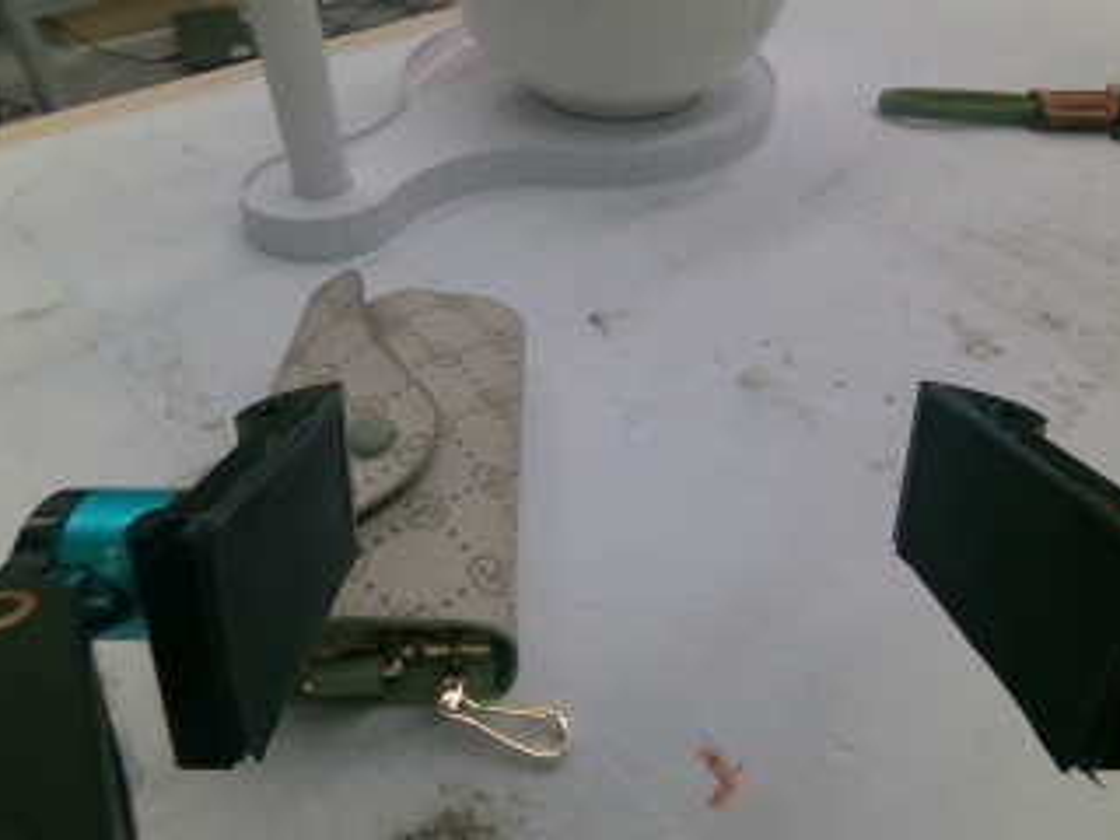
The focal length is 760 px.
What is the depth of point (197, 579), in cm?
6.8
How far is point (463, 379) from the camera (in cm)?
18.2
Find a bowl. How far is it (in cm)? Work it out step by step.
Position in the image: (617, 61)
Edge pixels: (488, 59), (747, 59)
Size in pixels = 747 - 488 = 259 px
Physical size: about 10.0 cm
Depth = focal length * physical size / size in pixels = 760 * 10.0 / 259 = 29.3 cm
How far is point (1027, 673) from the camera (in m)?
0.080
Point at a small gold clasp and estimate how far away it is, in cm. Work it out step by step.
Position in the image: (453, 701)
Edge pixels: (440, 697), (568, 743)
Size in pixels = sqrt((568 - 440)^2 + (743 - 697)^2) = 136 px
Physical size: about 2.6 cm
Depth = focal length * physical size / size in pixels = 760 * 2.6 / 136 = 14.5 cm
